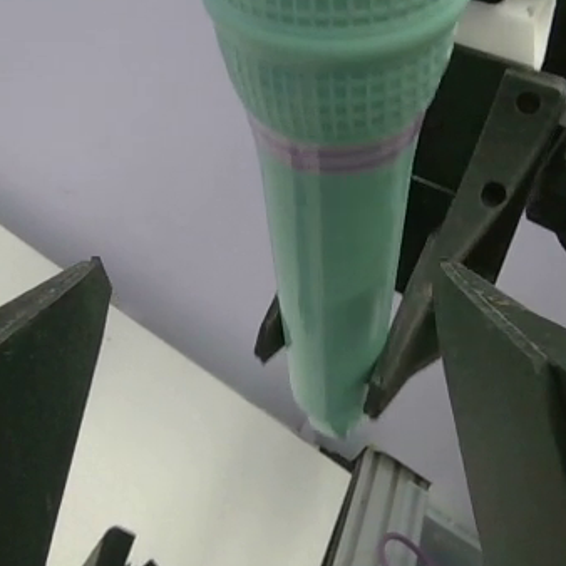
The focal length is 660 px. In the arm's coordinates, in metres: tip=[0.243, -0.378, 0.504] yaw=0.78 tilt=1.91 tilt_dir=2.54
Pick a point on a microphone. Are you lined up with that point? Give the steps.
Microphone: pixel (337, 123)
Spot straight below the gripper: (269, 279)
Error right in the picture ~ -0.007 m (measured in the arm's xy plane; from this camera angle, the point appears right of the landing spot)
Error up in the picture ~ -0.013 m (measured in the arm's xy plane; from this camera angle, the point appears above the landing spot)
Picture right, in the arm's axes = (cos(yaw), sin(yaw)) = (cos(0.78), sin(0.78)) = (0.711, 0.703)
Picture up, in the arm's axes = (-sin(yaw), cos(yaw)) = (-0.703, 0.711)
Move = error right * picture right + error up * picture up = -0.007 * (0.711, 0.703) + (-0.013) * (-0.703, 0.711) = (0.004, -0.014) m
New position = tip + move = (0.243, -0.378) + (0.004, -0.014) = (0.247, -0.392) m
Length of the move = sqrt(0.004**2 + (-0.014)**2) = 0.015 m
Lined up (within 0.02 m)? 0.015 < 0.02, so yes
